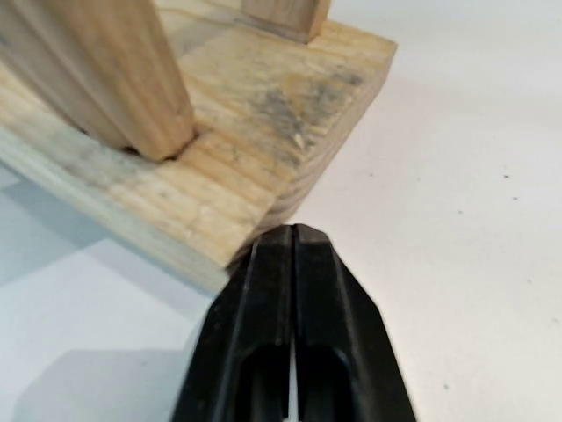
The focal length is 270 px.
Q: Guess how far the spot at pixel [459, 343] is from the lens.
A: 8.7 cm
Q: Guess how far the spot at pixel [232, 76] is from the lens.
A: 11.2 cm
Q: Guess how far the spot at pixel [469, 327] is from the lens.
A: 9.0 cm
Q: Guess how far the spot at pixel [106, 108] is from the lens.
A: 6.6 cm
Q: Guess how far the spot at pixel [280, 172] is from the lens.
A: 8.6 cm
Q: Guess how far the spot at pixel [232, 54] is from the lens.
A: 12.0 cm
